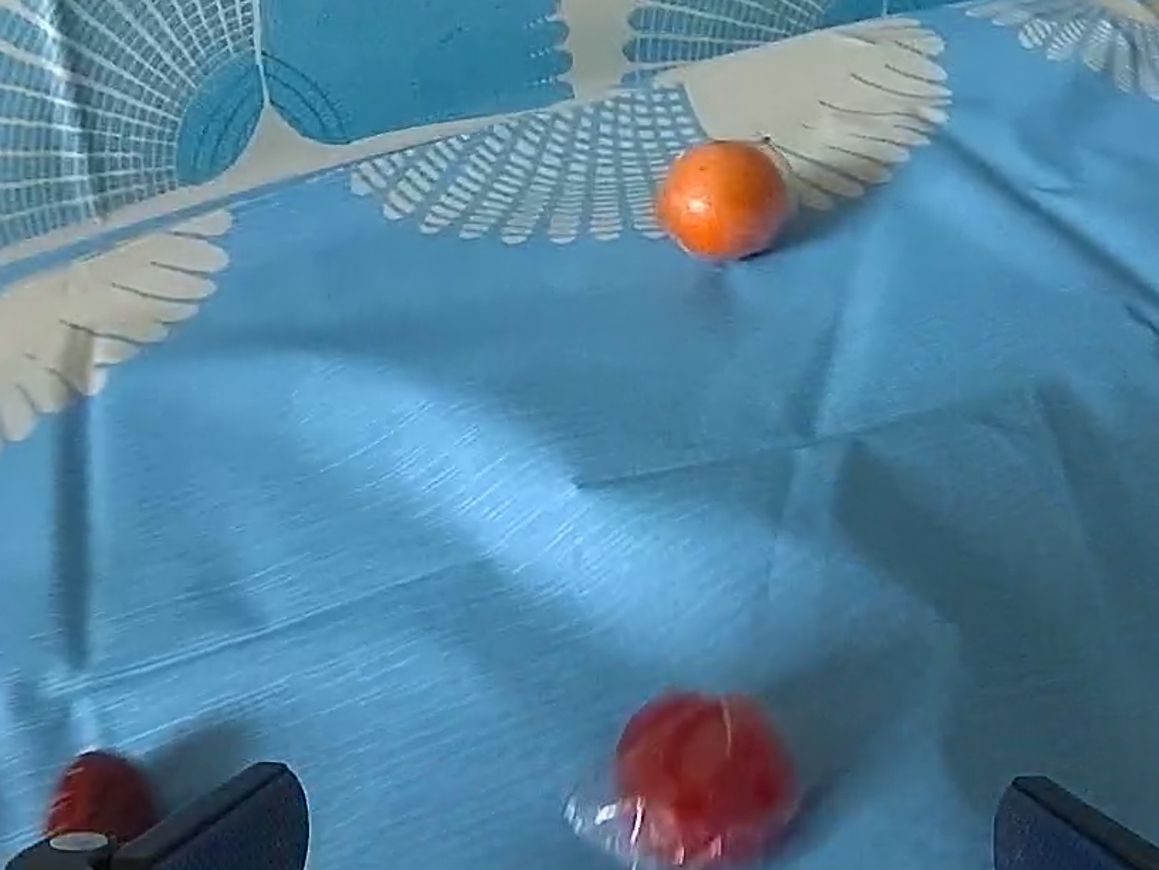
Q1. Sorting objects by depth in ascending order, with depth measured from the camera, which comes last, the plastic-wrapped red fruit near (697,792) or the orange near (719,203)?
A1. The orange.

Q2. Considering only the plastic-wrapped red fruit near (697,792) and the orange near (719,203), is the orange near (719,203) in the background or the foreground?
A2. The background.

